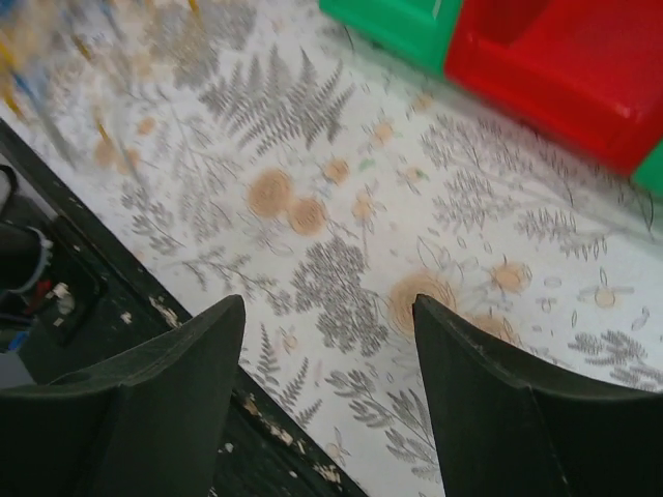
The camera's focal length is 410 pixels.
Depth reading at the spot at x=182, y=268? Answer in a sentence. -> It's roughly 13.2 inches from the lens.
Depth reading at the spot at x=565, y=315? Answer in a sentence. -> It's roughly 8.6 inches from the lens.
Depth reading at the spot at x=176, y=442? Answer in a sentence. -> It's roughly 3.5 inches from the lens.
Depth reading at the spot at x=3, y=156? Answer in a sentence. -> It's roughly 19.7 inches from the lens.
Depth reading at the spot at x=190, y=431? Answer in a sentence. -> It's roughly 3.8 inches from the lens.
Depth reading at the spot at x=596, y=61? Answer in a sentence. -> It's roughly 9.5 inches from the lens.
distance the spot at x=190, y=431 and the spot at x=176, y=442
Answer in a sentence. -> I get 0.3 inches.
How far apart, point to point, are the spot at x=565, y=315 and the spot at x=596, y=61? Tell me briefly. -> Just about 6.1 inches.
